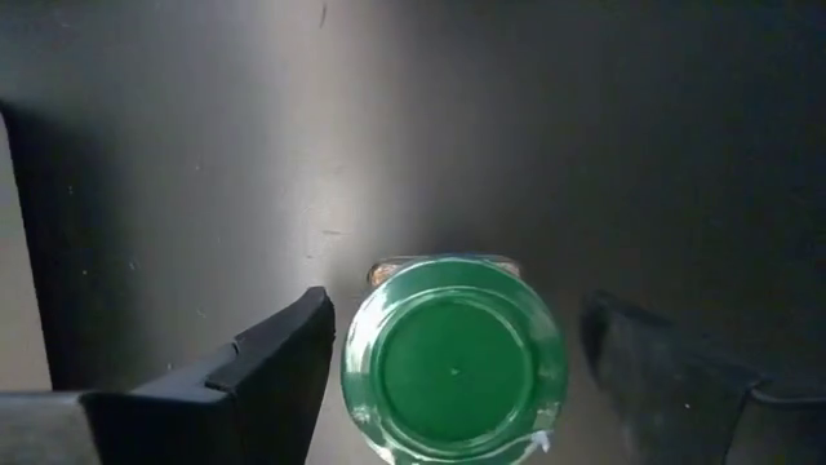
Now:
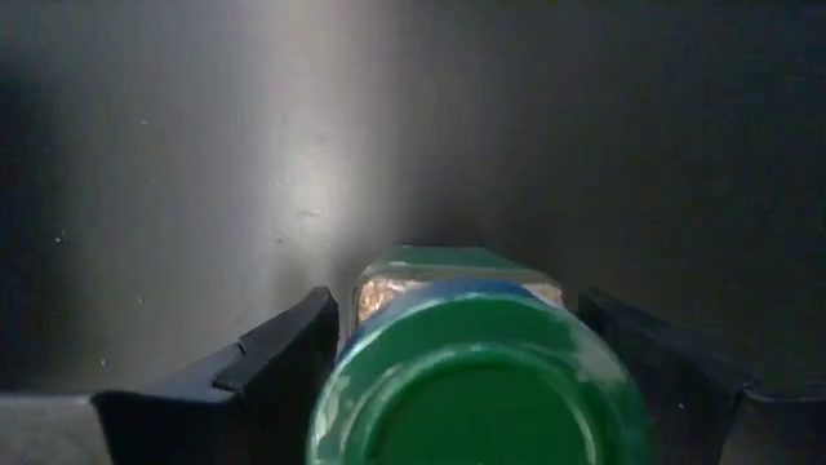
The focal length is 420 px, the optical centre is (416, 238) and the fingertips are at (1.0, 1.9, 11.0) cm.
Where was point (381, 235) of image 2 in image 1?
[394, 247]
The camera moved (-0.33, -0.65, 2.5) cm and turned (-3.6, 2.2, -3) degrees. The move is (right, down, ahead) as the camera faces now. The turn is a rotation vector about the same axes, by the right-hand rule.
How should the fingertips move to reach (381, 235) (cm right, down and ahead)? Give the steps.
Match in image 1: (394, 247)
Lens distortion: small
Without the rotation = (394, 247) rotated by (3.6, -2.2, 3) degrees = (378, 219)
Parallax in y = 219 - 235 = -16 px
Pixels from centre = 219 - 238 = -19 px
Depth = (focal length × move down - pixels from centre × move ahead) / parallax = (420 × (-0.65) - (-19) × 2.5) / (-16) = (-273 - (-47.5)) / (-16) = -225.5 / (-16) = 14.1 cm
Right of the camera = (x - centre x) × depth / focal length = (381 - 416) × 14.1 / 420 = -1.2 cm
Down from the camera = (y - centre y) × depth / focal length = (235 - 238) × 14.1 / 420 = -0.1 cm
From the fingertips = (right, down, depth) - fingertips = (-1.2, -0.1, 14.1) - (1.0, 1.9, 11.0) = (-2.2, -2.0, 3.1) cm
Between the fingers? no
